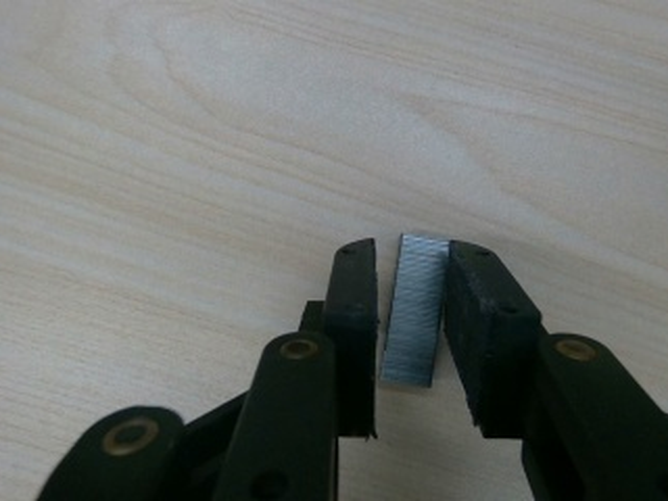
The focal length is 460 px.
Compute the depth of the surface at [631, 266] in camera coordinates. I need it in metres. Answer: 0.114 m.
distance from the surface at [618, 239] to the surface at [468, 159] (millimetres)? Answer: 46 mm.
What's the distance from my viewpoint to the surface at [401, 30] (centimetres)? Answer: 12.3 cm.
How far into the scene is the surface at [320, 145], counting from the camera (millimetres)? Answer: 122 mm.
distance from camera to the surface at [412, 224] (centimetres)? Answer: 11.9 cm.
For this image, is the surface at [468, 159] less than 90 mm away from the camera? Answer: No.
